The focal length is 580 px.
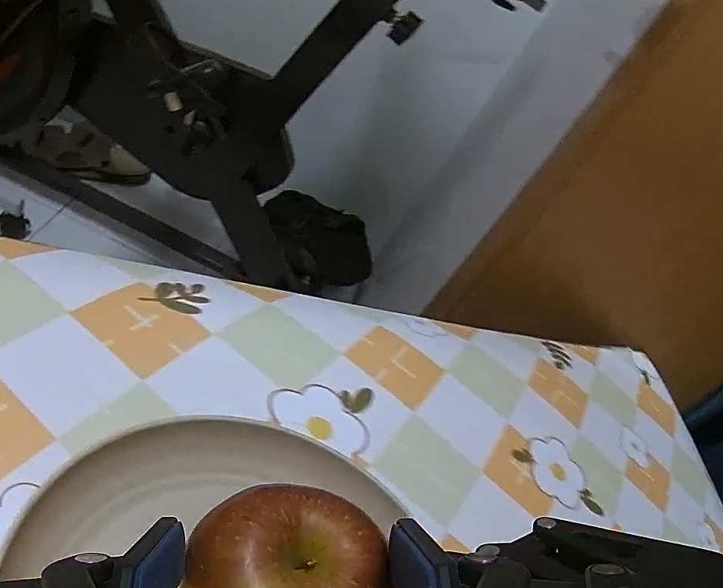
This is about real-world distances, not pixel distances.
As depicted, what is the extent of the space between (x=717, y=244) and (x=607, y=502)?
0.28 meters

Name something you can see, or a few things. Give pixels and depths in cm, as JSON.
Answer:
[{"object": "red apple", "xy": [290, 581], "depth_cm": 12.8}, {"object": "exercise bike", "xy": [173, 92], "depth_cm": 63.0}, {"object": "wooden panel", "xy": [688, 178], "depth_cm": 46.1}, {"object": "beige plate", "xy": [141, 475], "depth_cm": 20.8}]

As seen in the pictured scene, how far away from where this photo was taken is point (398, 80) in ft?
3.43

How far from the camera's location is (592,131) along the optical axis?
47.3 centimetres

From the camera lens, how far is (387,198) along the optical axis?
47.16 inches

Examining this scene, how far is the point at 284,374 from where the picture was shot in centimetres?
30.9

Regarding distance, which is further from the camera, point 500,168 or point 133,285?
point 500,168

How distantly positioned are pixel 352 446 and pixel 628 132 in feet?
1.19

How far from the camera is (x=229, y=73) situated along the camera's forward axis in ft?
2.73

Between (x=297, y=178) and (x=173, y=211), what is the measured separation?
26.4cm

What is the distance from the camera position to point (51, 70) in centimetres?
80.8

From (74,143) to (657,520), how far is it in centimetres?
112.8

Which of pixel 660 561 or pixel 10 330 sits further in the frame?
pixel 10 330

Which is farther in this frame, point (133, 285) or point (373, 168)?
point (373, 168)

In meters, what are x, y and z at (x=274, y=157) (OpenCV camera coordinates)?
(-0.132, -0.219, 0.906)

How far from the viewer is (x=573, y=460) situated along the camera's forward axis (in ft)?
1.26

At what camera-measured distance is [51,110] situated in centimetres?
86.1

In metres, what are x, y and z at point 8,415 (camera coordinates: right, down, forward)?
(-0.150, 0.048, 0.213)
